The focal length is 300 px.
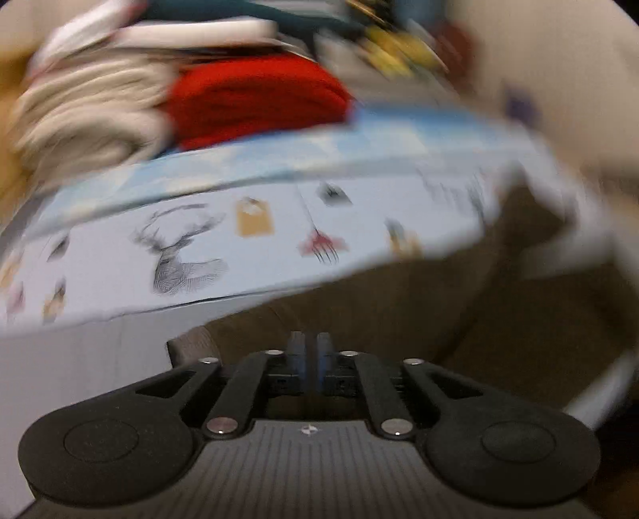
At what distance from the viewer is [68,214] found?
1.837ft

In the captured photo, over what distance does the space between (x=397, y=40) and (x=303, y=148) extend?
115.6 centimetres

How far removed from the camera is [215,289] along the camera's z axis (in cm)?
40.5

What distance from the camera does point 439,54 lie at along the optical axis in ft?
4.284

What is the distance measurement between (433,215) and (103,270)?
63.2cm

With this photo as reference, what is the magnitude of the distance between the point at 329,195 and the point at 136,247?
39.2cm

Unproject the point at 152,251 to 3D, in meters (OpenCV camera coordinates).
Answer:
(-0.277, -0.027, 0.464)

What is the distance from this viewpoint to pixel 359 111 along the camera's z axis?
3.577ft

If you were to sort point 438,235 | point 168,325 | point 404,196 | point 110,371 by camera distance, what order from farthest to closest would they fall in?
point 404,196 > point 438,235 > point 168,325 > point 110,371

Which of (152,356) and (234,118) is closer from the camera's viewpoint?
(152,356)

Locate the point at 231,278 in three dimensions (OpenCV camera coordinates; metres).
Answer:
(-0.117, 0.017, 0.419)

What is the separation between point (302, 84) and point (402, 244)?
1.889 ft

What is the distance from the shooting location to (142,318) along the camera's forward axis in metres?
0.358

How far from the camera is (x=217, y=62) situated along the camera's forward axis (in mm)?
726

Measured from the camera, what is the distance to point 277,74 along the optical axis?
0.701 metres

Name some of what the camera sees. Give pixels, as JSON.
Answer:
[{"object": "brown pants", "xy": [399, 311]}]

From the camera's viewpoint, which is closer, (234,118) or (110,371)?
(110,371)

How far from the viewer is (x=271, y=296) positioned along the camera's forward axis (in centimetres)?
39.5
